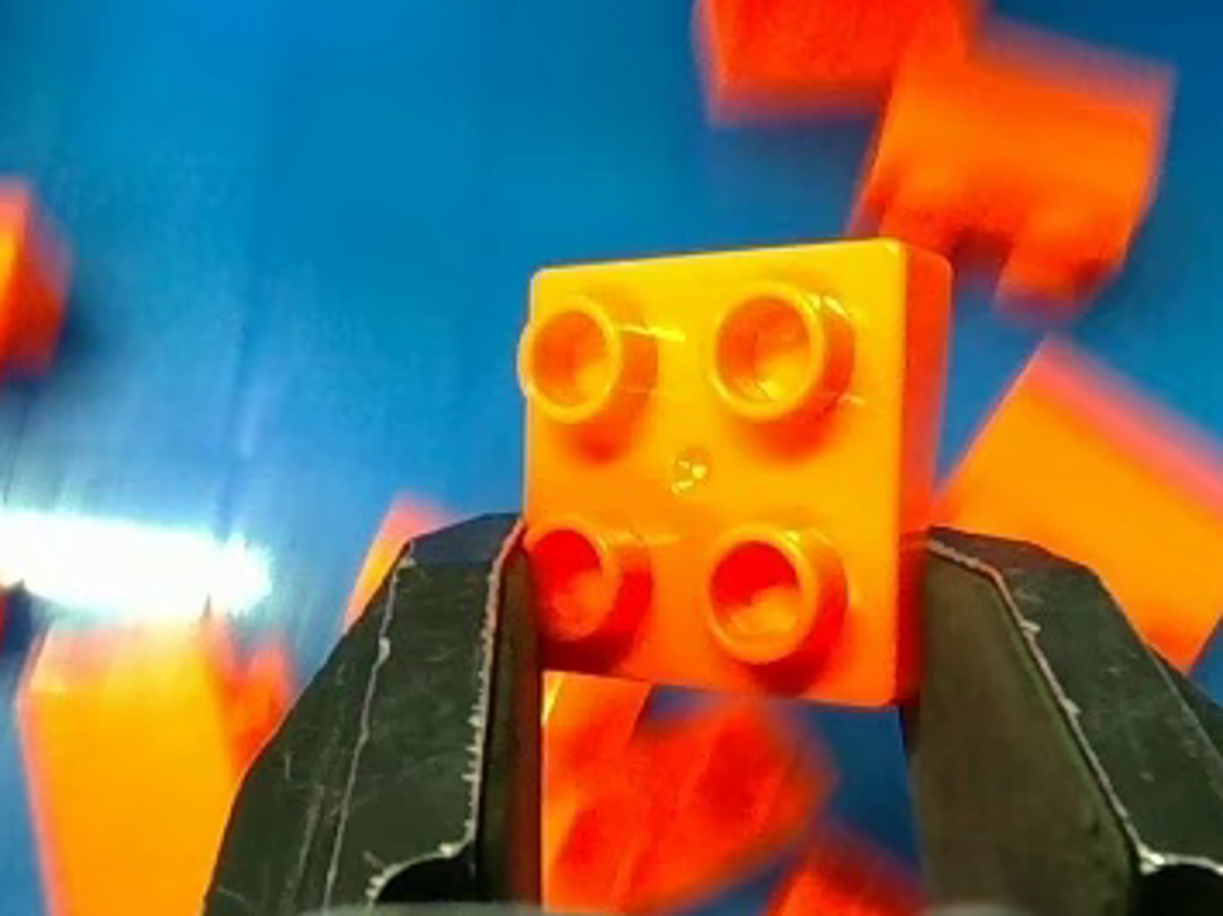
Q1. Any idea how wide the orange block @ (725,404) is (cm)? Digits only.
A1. 3.4

